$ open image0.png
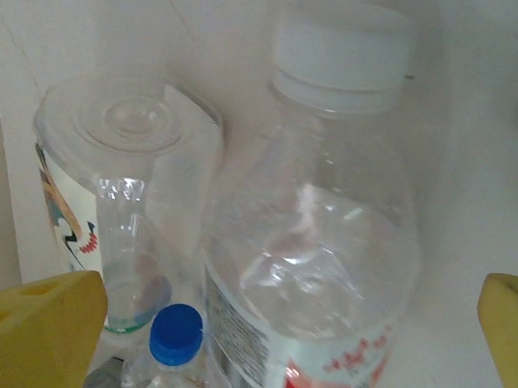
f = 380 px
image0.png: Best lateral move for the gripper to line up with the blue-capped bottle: left.
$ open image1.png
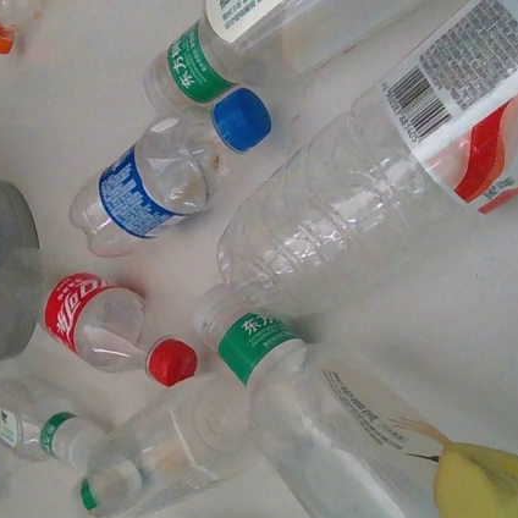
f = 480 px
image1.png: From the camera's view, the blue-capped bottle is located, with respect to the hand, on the left.
